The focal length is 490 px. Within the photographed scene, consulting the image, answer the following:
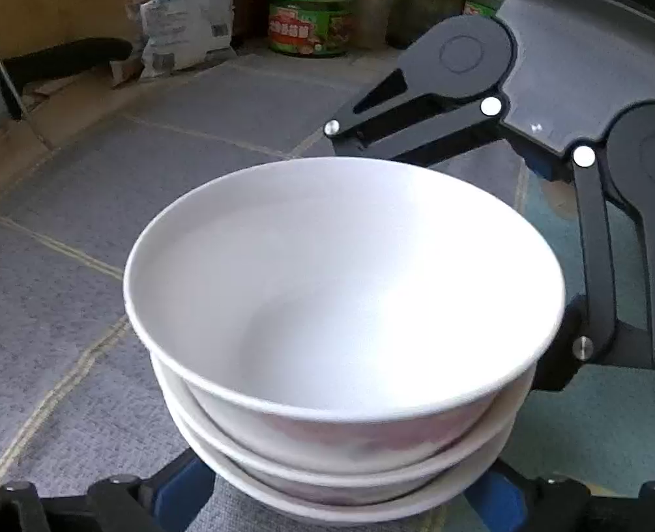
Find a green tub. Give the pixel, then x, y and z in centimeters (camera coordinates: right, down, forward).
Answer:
(311, 18), at (-1.9, -27.6, 48.6)

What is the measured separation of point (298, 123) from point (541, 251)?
293mm

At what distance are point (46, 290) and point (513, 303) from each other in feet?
0.721

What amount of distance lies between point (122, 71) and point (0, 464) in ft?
1.321

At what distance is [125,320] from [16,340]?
0.058 m

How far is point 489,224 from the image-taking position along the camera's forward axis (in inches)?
5.53

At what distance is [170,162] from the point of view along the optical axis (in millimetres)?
320

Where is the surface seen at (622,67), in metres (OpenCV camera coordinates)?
(0.098, -0.072, 0.133)

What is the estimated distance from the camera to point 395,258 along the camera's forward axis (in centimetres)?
16.2

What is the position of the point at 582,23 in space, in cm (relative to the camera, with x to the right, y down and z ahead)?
(8.9, -9.1, 14.1)

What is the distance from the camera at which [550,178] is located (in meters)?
0.158

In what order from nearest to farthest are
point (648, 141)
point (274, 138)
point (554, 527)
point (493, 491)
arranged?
1. point (554, 527)
2. point (493, 491)
3. point (648, 141)
4. point (274, 138)

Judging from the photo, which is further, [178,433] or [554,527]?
[178,433]

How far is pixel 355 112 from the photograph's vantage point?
0.638ft

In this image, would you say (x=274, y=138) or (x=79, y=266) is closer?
(x=79, y=266)

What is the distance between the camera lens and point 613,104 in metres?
0.136

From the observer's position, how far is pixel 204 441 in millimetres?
104

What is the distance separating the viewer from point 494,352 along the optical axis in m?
0.128
